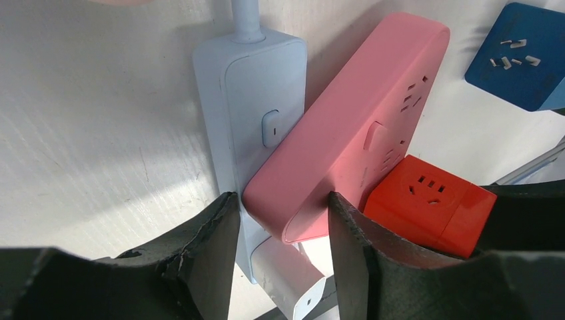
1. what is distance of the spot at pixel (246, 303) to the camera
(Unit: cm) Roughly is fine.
30 centimetres.
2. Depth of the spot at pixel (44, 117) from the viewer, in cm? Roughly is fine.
The depth is 11 centimetres.
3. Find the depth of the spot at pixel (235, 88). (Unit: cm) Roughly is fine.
The depth is 11 centimetres.
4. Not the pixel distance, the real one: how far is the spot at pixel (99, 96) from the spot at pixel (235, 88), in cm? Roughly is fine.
The distance is about 6 centimetres.
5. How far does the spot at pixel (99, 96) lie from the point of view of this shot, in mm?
114 millimetres, roughly.
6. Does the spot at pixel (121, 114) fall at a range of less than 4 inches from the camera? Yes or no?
no
